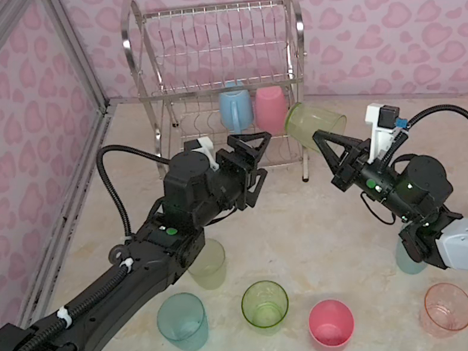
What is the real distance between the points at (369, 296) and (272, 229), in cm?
24.5
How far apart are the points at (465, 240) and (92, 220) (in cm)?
80.0
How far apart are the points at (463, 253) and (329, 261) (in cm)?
37.3
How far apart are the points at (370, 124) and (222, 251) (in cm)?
37.9
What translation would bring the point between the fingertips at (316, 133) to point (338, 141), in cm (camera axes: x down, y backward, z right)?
1.3, 2.9, 3.5
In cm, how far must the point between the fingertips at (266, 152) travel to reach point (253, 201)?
9.1
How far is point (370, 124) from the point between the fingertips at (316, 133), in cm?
10.4
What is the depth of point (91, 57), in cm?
115.7
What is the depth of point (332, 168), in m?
0.743
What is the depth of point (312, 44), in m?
1.133
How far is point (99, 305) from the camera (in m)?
0.483
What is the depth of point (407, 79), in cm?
122.8
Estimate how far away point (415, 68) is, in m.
1.199
